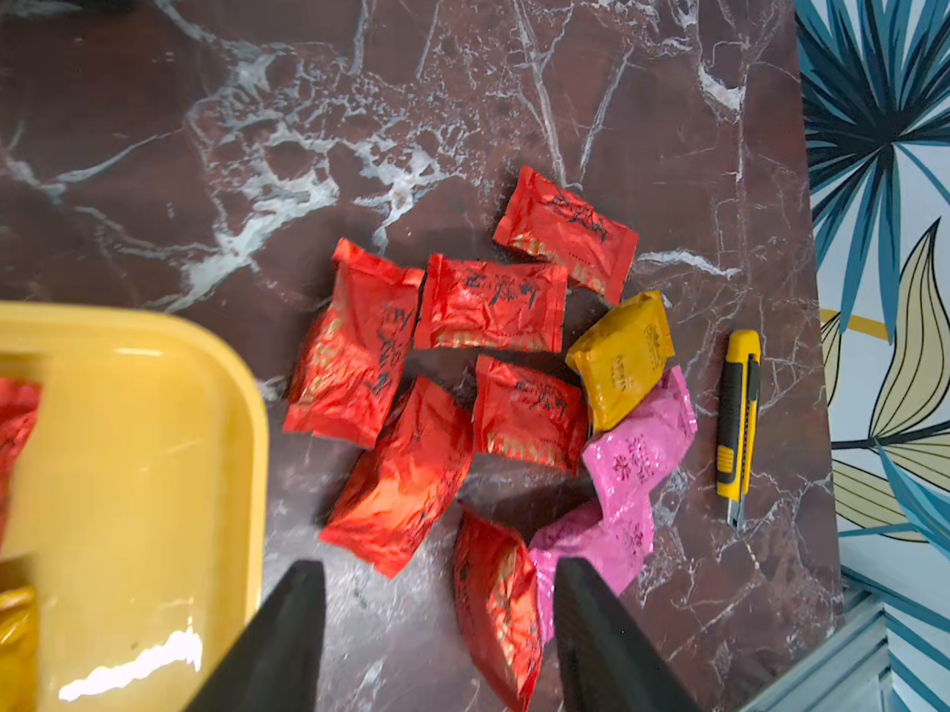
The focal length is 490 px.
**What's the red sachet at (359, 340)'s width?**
5.4 centimetres

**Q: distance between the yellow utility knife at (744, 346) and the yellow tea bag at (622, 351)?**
16.9 centimetres

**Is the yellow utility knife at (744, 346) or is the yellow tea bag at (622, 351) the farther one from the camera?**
the yellow utility knife

